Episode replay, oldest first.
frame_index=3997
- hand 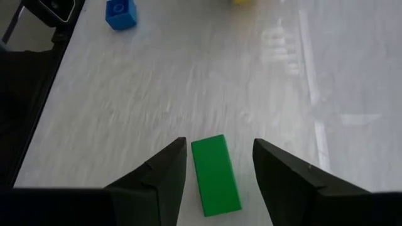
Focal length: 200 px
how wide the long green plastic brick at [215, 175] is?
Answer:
About 3.0cm.
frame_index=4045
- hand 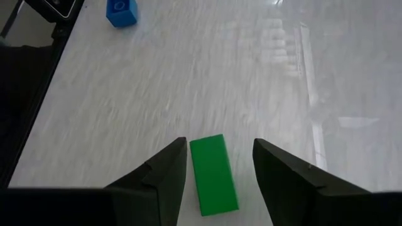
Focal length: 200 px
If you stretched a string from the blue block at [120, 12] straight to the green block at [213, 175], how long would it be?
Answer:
About 21.2cm, straight-line.
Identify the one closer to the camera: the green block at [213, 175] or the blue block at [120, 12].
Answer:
The green block, it seems.
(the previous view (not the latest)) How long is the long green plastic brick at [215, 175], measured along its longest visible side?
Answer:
About 6.0cm.
